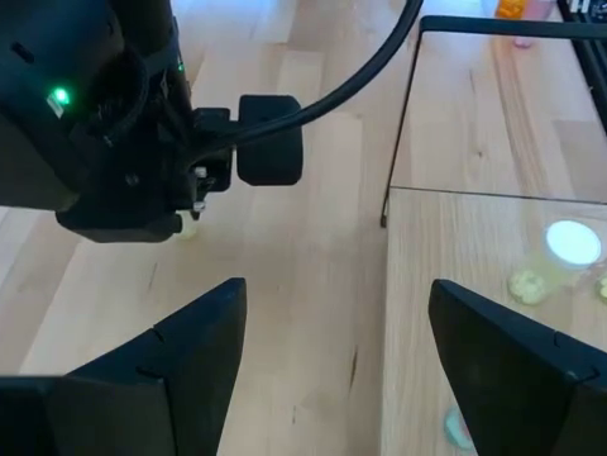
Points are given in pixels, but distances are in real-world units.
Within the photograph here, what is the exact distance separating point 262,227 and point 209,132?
140mm

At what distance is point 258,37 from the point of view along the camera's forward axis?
19.74 inches

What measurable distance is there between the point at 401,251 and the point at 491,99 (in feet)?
0.81

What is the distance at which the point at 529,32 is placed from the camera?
0.631ft

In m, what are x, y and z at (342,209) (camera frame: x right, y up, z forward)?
(0.034, 0.016, 0.362)

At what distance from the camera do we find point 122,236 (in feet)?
0.64

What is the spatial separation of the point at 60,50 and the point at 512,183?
36.3 centimetres

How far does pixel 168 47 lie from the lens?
19.6 cm

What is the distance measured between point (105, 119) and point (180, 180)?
5.9 centimetres

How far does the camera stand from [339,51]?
0.48 meters

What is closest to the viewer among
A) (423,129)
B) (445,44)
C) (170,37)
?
(170,37)

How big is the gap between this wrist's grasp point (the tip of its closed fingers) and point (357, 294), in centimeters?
21.4

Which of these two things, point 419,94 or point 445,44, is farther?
point 445,44

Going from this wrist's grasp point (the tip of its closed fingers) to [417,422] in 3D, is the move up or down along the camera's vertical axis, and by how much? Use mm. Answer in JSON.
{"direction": "down", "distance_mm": 88}

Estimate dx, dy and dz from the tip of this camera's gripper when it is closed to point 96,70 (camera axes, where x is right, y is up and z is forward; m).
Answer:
(-0.080, 0.074, 0.028)

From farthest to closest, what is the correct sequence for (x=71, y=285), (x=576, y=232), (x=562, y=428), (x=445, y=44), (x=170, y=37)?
(x=445, y=44)
(x=71, y=285)
(x=576, y=232)
(x=170, y=37)
(x=562, y=428)

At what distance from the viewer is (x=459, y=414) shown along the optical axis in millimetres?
225

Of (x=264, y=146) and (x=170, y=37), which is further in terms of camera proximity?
(x=264, y=146)

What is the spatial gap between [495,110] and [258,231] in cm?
27.5

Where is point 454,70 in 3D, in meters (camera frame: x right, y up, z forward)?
(0.169, 0.176, 0.459)

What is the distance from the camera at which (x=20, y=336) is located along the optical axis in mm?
307

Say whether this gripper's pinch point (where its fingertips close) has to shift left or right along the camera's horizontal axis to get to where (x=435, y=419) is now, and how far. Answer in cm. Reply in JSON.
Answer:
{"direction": "right", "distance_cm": 6.4}

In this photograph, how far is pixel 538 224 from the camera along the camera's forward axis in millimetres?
292

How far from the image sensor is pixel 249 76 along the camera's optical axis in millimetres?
462

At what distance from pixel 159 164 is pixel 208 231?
167 mm

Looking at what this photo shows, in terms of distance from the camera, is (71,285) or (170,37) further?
(71,285)

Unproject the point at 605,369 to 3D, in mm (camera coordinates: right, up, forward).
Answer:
(46, -21, 62)
